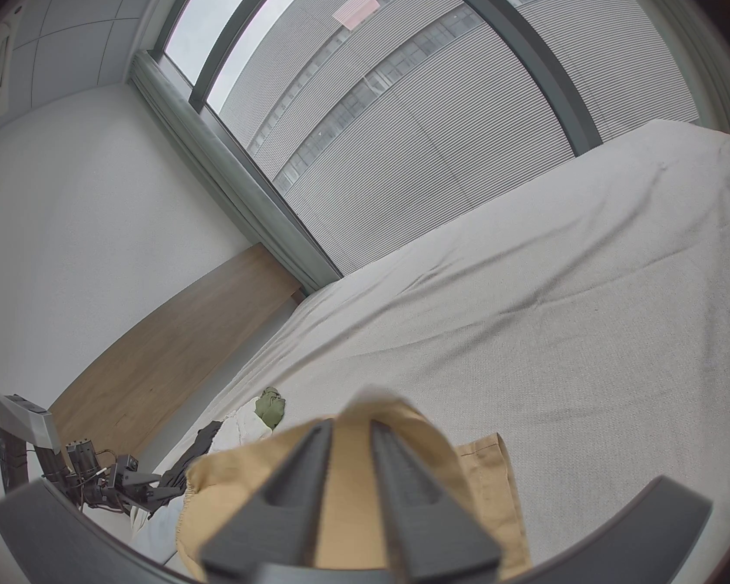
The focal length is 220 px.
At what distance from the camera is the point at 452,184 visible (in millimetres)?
896

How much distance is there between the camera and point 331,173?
107.6 cm

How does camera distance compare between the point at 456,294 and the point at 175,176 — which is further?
the point at 175,176

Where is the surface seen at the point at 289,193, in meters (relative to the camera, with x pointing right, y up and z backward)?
(-0.440, 0.581, -1.231)

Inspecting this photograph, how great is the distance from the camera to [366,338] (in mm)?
462

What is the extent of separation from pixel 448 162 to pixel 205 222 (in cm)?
133.4

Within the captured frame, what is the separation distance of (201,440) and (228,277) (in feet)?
2.794

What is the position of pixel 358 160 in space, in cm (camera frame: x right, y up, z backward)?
(-2.5, 62.7, -99.6)

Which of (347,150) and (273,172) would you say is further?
(273,172)

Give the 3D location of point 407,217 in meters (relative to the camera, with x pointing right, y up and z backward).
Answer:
(0.205, 0.351, -1.044)

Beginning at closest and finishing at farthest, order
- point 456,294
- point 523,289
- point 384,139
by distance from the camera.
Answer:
point 523,289
point 456,294
point 384,139

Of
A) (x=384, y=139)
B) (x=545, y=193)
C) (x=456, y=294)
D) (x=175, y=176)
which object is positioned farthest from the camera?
(x=175, y=176)

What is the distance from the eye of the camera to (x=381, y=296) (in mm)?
613

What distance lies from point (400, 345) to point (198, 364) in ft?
3.064

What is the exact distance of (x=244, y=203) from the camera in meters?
1.146

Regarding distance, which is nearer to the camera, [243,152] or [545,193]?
[545,193]

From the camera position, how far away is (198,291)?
37.01 inches

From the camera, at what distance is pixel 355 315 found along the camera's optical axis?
616 mm

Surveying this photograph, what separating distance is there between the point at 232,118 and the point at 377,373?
65.36 inches

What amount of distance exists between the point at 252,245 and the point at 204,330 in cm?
62.9

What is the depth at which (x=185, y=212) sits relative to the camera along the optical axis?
1057 mm

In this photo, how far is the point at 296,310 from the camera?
4.094 feet

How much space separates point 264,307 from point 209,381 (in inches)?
18.94
